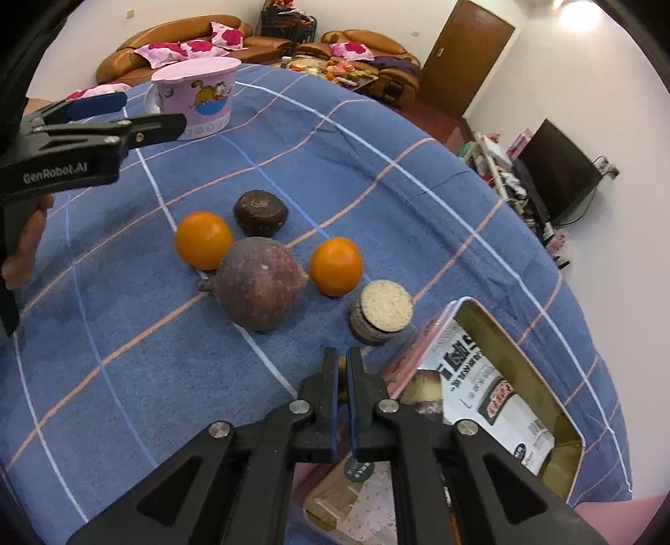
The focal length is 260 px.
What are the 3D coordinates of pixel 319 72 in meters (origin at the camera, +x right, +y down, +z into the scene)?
(-0.124, -1.452, 1.280)

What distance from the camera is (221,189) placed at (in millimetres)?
186

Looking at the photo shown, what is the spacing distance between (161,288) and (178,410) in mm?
76

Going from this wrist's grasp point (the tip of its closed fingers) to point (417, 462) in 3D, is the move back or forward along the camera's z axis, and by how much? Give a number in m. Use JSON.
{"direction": "back", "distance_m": 0.079}

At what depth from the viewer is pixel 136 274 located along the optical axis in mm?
134

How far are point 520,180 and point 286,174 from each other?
5.731 feet

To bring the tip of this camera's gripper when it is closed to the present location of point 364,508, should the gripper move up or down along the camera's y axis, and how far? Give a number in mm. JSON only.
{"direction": "down", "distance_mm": 90}

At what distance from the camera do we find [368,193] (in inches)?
8.10

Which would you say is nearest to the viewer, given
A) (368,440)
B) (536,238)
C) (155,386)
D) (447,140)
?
(368,440)

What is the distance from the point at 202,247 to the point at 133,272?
62mm

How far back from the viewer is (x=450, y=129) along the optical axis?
107.19 inches

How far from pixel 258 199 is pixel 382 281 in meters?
0.102

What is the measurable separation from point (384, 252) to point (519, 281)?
11.5cm

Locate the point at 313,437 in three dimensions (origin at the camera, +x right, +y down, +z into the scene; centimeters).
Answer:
(-0.7, 4.5, 6.8)

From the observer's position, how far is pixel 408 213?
0.195 m

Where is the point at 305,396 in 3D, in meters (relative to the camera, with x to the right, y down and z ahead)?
(-0.012, 0.039, 0.087)

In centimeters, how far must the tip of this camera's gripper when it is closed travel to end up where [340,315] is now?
4.1

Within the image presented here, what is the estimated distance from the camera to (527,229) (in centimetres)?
17.7

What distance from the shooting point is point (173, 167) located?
0.185 metres

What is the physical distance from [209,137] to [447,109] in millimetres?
4240

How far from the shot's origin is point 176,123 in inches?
4.02

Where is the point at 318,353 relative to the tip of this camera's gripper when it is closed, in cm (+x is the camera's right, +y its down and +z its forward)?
(-1.3, 0.2, 2.0)

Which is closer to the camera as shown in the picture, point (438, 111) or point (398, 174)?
point (398, 174)

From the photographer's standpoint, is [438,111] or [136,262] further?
[438,111]

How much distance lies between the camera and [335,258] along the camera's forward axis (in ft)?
0.497

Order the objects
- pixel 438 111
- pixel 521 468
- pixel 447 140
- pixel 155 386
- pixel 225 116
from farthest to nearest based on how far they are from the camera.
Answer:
pixel 438 111 > pixel 447 140 > pixel 225 116 > pixel 155 386 > pixel 521 468

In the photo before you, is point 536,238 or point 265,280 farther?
point 536,238
